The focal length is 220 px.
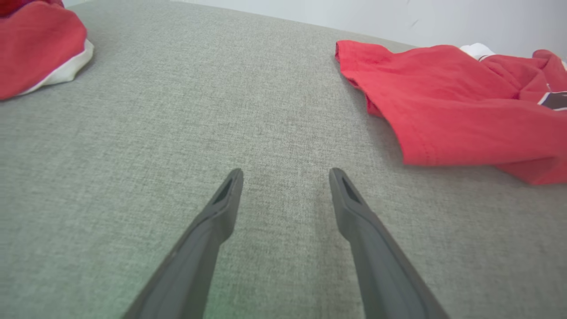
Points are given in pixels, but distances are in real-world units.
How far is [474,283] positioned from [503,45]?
654mm

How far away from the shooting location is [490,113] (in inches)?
5.24

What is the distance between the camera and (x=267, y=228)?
10.5 cm

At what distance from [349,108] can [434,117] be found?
56 mm

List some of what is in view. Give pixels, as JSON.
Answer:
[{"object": "garment", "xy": [452, 106]}, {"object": "red cloth", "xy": [35, 44]}]

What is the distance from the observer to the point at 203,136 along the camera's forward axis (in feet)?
0.426

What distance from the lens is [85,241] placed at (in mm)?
91

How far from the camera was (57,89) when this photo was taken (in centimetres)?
14.0

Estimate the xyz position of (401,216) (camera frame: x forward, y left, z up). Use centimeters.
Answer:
(11.7, -6.4, -2.6)

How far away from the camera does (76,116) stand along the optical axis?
0.128 meters

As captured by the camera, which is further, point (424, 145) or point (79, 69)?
point (79, 69)

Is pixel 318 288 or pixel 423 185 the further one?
pixel 423 185

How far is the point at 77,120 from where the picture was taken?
0.414 feet

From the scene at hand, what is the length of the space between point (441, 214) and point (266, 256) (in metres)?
0.102

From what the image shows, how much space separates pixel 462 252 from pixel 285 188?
0.328 feet

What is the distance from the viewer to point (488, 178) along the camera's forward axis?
0.463 feet

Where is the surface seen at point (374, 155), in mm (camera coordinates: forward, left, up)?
(139, -58, 9)

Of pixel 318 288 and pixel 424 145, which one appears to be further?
pixel 424 145
